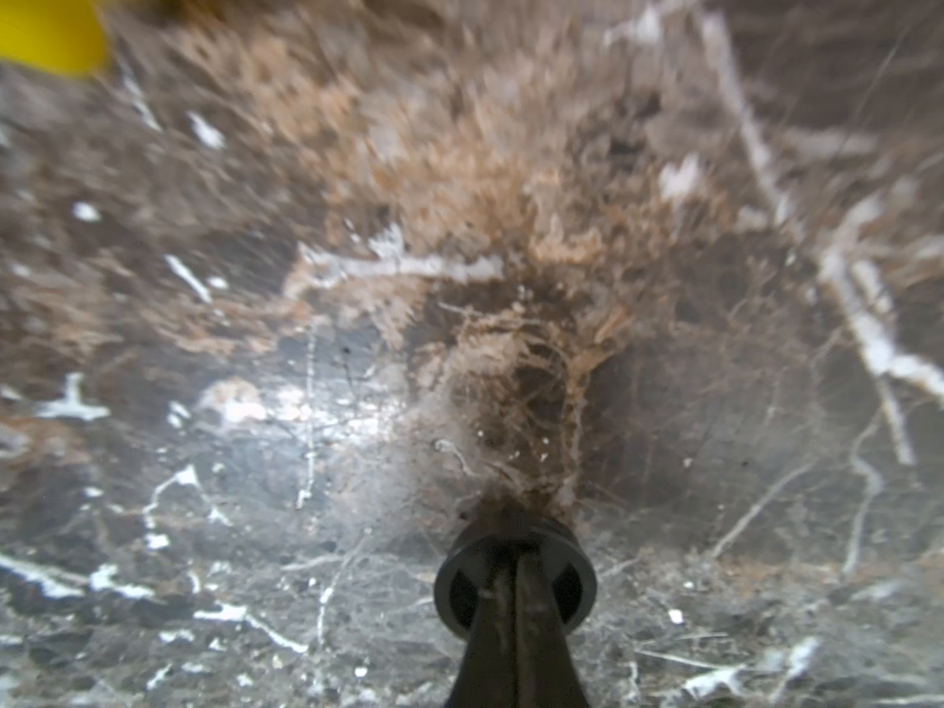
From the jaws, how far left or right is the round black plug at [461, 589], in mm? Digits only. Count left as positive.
14
